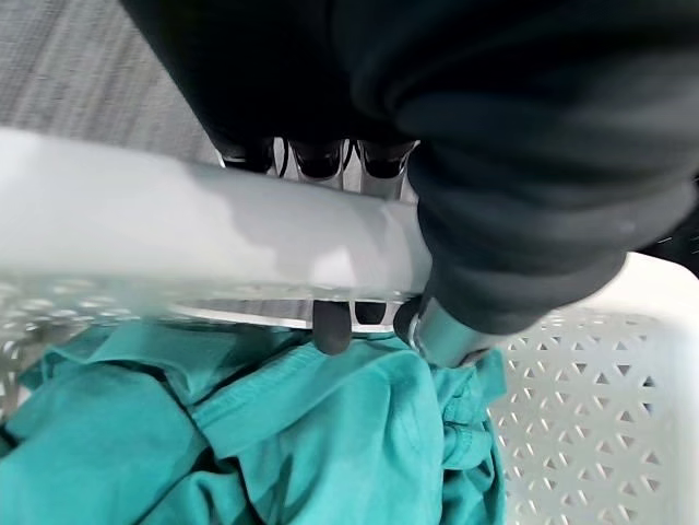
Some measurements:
What's the distance to the surface at (632,491) from the camera position? Tell me briefly. Approximately 5.4 in.
For this photo, is the surface at (368,50) or the surface at (104,271) closer to the camera? Tell me briefly. The surface at (368,50).
What's the z-distance of the surface at (50,386) from the camera? Tell me briefly. Around 4.6 in.
Now find how far the surface at (368,50) is from the surface at (80,287). Tell me briefly. Best guess: 3.0 in.
If I'm looking through this camera, how far away is the surface at (455,259)? Tell me briefly. 2.5 in from the camera.
What distance is the surface at (80,287) from the camera at? Tell me briefly. I'd estimate 3.0 in.
